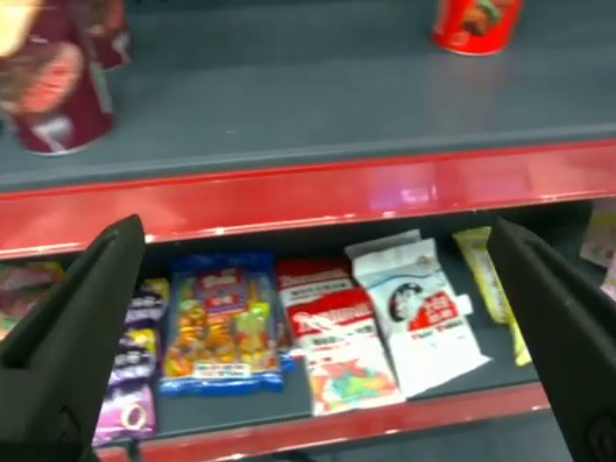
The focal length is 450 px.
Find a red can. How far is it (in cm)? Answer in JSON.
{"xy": [474, 22], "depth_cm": 38.7}
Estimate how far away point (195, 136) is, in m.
0.312
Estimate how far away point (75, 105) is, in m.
0.286
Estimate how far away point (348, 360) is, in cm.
62.1
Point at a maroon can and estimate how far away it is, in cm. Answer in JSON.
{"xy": [23, 34], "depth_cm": 24.9}
